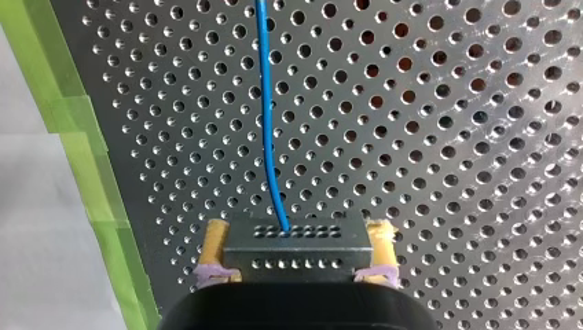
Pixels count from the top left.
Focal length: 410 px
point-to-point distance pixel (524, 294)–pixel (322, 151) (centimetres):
17.7
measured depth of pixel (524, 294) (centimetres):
29.7
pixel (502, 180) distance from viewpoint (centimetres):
27.0
